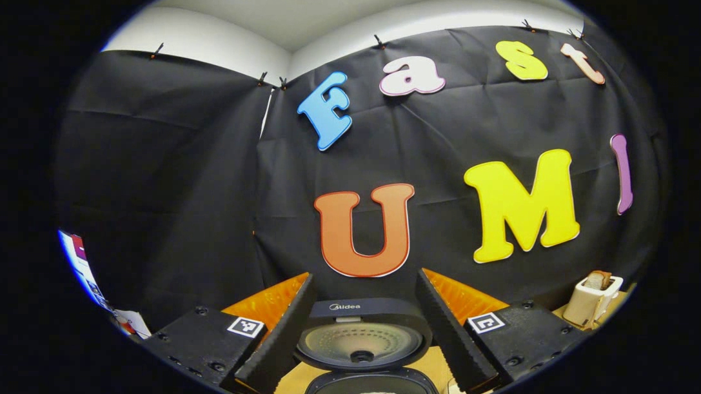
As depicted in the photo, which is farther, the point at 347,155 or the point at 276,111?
the point at 276,111

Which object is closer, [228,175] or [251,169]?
[228,175]

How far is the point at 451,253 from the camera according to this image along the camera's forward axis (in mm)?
450

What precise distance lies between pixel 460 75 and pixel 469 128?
23.0cm

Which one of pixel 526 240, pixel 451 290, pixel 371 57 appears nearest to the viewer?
pixel 451 290

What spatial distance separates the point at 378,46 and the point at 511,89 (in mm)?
568

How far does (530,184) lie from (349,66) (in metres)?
0.808

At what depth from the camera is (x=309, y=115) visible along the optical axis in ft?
2.400

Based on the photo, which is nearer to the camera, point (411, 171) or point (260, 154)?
point (411, 171)

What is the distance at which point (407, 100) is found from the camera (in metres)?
0.553

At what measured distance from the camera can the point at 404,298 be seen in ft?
1.573

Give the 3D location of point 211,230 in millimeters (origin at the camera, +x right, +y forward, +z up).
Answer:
(-496, 593, -140)

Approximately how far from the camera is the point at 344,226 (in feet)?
1.923

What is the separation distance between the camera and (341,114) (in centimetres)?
66.7

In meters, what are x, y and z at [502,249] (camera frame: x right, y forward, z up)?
(0.370, 0.389, -0.155)

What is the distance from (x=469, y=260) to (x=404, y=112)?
1.684 feet

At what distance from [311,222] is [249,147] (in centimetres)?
46.1

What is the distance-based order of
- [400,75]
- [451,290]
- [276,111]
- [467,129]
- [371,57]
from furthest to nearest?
[276,111]
[371,57]
[400,75]
[467,129]
[451,290]

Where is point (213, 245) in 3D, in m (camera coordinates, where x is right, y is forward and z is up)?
(-0.488, 0.584, -0.198)

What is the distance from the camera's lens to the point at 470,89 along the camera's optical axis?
0.451m

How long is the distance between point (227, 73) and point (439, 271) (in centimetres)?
120.1

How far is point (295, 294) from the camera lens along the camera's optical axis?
0.366 feet

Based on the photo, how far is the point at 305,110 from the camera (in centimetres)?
74.5
